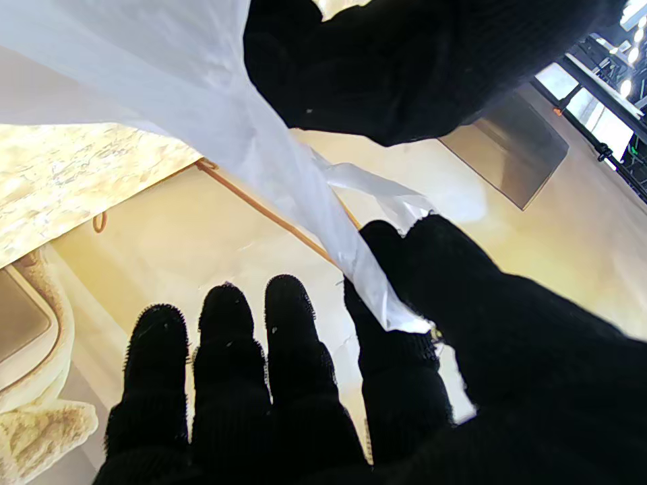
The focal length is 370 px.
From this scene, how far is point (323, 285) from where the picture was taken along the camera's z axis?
515mm

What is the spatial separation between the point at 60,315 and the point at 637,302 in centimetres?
85.4

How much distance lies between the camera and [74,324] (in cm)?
39.8

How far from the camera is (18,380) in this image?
35.4 cm

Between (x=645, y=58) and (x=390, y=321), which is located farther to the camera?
(x=645, y=58)

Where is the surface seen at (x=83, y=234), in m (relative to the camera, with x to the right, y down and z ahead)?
(-0.280, -0.010, 0.443)

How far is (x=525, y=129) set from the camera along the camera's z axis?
740 millimetres

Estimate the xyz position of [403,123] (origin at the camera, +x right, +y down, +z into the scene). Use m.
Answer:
(0.027, -0.040, 0.121)

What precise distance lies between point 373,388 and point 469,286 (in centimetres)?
4.7

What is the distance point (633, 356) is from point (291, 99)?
4.12 inches

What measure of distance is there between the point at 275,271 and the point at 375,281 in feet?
1.375

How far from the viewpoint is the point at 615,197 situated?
0.726 metres

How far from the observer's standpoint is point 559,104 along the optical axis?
0.836 metres

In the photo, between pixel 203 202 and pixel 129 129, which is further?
pixel 203 202

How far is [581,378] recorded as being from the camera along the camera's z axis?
4.8cm

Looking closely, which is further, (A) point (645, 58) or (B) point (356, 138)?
(A) point (645, 58)

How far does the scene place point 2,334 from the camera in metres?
0.368

